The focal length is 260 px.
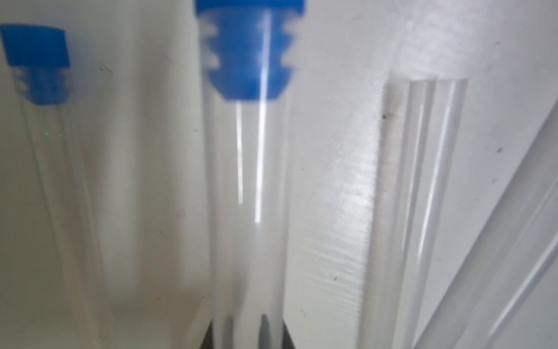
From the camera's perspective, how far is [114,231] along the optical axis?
0.097 metres

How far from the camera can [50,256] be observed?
0.097 meters

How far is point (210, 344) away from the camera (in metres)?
0.067

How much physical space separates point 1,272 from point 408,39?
0.574 ft

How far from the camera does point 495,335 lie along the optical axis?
12.8 centimetres

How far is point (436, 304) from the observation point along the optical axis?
0.120m

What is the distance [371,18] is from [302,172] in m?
0.050

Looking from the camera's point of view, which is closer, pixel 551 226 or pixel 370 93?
pixel 370 93

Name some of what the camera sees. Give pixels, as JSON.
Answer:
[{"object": "test tube", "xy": [246, 210]}]

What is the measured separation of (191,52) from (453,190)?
10.3 cm

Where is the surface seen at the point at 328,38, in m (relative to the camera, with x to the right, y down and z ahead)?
(0.015, -0.040, 0.085)

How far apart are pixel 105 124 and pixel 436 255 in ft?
0.438

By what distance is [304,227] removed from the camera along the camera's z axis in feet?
0.340

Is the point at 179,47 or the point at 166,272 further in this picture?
the point at 166,272

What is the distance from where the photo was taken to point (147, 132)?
88 mm

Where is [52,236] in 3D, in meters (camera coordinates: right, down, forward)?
(-0.091, 0.023, 0.095)

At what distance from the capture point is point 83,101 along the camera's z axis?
0.272 ft
